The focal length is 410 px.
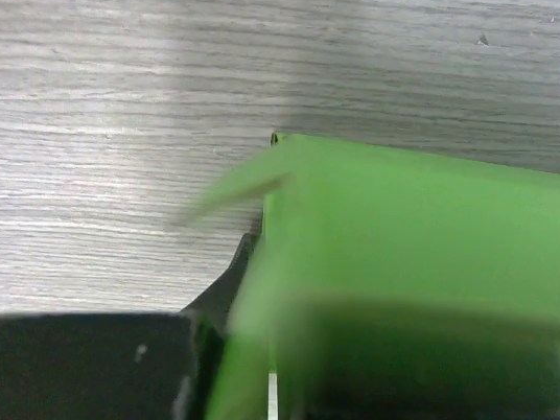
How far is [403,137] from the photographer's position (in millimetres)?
137

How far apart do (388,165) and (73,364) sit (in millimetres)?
123

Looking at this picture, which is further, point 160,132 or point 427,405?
point 160,132

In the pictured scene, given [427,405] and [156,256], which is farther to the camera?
[156,256]

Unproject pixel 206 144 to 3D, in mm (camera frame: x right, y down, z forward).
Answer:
(-25, -22, 139)

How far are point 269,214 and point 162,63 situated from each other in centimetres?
6.0

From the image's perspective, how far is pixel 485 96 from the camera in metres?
0.132

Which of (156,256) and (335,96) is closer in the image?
(335,96)

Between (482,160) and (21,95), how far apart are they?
15.6 centimetres

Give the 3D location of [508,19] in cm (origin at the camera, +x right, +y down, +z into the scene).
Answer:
(7.0, -5.9, 12.3)

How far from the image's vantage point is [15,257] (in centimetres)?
15.6

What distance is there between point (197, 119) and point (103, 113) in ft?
0.102

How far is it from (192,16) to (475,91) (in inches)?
3.66

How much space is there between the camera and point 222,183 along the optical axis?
0.472 feet

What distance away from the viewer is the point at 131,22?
124 millimetres

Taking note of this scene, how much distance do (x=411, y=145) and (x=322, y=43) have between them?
0.148ft

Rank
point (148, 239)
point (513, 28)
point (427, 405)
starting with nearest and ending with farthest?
point (427, 405) < point (513, 28) < point (148, 239)

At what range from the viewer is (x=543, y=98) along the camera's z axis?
0.132m

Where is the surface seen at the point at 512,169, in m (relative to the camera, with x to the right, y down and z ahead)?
(0.081, -0.014, 0.142)

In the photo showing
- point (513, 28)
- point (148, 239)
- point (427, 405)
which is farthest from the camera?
point (148, 239)

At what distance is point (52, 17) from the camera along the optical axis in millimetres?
123

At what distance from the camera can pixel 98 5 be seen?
0.399 ft

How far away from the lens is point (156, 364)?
0.105ft
